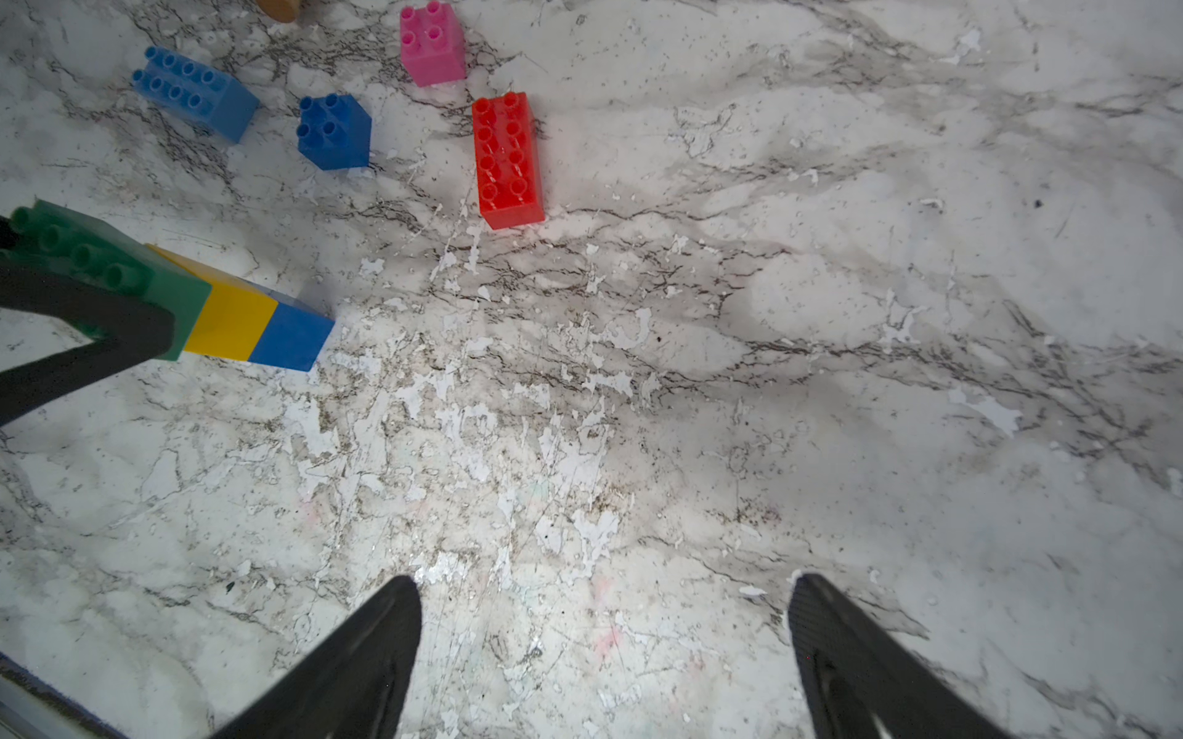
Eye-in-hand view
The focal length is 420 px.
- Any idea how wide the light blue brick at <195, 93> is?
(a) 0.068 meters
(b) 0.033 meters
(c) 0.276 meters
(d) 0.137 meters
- b
